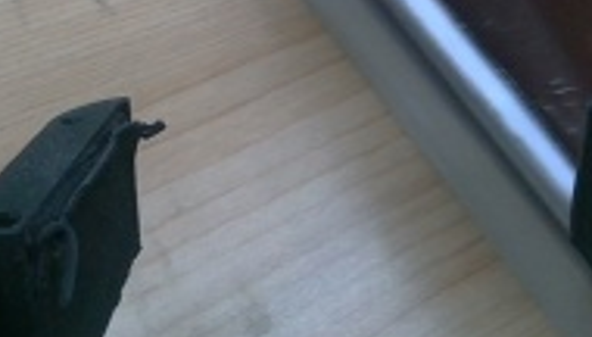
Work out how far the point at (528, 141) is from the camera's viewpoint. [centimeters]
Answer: roughly 12.6cm
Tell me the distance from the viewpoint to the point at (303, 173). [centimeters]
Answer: roughly 16.2cm
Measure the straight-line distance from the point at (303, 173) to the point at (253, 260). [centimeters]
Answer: roughly 2.5cm
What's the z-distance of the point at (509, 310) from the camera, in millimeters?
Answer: roughly 150mm
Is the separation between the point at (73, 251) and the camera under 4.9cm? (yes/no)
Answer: no
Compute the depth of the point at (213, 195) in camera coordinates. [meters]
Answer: roughly 0.158m
